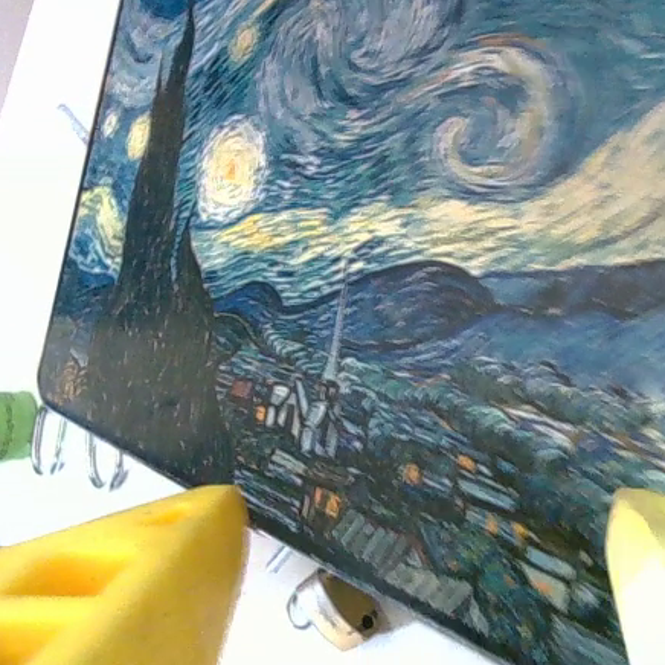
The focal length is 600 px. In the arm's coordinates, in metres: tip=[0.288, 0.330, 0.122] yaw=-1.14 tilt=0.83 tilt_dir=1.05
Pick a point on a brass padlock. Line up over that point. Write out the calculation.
Brass padlock: pixel (348, 606)
Going straight down, the gripper lands at: (492, 499)
Offset right in the image ≈ -0.098 m
Offset up in the image ≈ -0.054 m
Image right, in the arm's axes = (cos(yaw), sin(yaw)) = (cos(-1.14), sin(-1.14)) = (0.418, -0.909)
Image up, in the arm's axes = (-sin(yaw), cos(yaw)) = (0.909, 0.418)
Move = offset right × image right + offset up × image up = -0.098 × (0.418, -0.909) + (-0.054) × (0.909, 0.418) = (-0.090, 0.067) m
Target = tip + move = (0.288, 0.330) + (-0.090, 0.067) = (0.198, 0.397) m
Distance to move = √((-0.090)² + 0.067²) = 0.112 m
Lined up before the move (within 0.02 m)? 0.112 ≥ 0.02, so no
